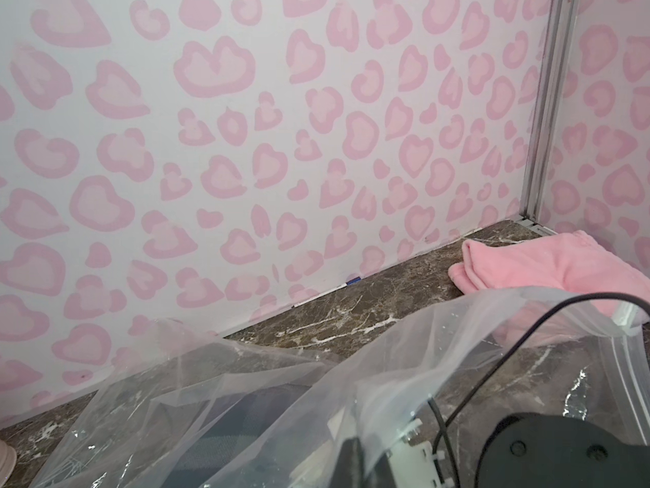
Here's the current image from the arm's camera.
depth reading for point x=109, y=281 (centimeters) = 54.5
point x=610, y=451 or point x=108, y=204 in front = point x=610, y=451
point x=144, y=156 range from camera (centimeters) = 49.9
distance between point x=109, y=281 and point x=108, y=204 (centimeters) = 11.1
